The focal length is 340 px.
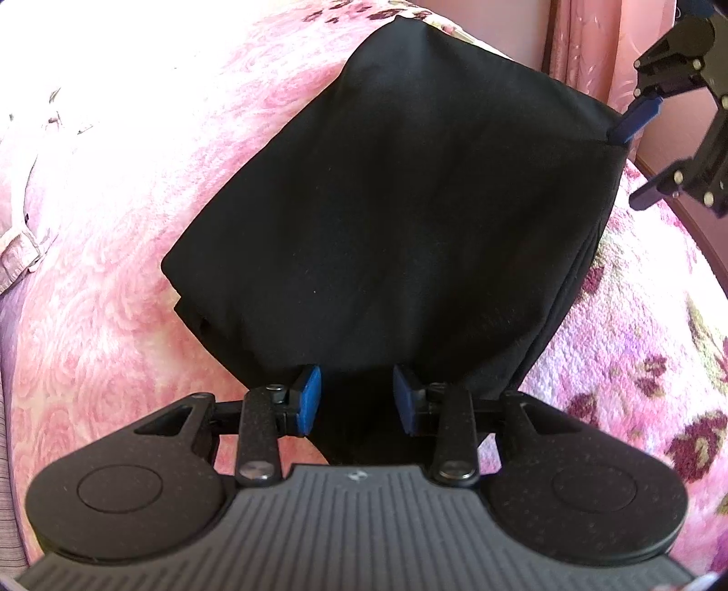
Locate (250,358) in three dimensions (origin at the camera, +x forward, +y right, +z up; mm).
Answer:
(184, -65, -33)

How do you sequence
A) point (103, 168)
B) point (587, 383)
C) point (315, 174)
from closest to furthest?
point (587, 383) < point (315, 174) < point (103, 168)

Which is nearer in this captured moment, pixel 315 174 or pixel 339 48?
pixel 315 174

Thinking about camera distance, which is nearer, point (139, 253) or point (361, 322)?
point (361, 322)

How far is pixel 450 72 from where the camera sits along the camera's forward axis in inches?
8.79

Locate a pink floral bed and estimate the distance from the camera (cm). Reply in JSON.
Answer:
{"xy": [114, 191], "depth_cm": 39.7}

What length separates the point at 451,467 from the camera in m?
0.062

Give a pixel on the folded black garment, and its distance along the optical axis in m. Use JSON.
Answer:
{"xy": [410, 205], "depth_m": 0.202}

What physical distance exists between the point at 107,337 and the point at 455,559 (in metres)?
0.366

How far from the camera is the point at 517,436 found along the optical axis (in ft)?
0.236

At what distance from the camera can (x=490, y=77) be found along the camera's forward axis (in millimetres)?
217

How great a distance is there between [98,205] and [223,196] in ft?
1.218

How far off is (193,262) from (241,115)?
262mm

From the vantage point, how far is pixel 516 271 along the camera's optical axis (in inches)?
6.83

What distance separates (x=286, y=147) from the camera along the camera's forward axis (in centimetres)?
23.5

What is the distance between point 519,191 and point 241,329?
0.190 m

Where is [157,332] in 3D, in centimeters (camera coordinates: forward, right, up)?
(25.3, -17.9, -2.7)

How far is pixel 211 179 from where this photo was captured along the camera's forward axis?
0.316 metres

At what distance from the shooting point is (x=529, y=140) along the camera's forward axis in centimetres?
19.7
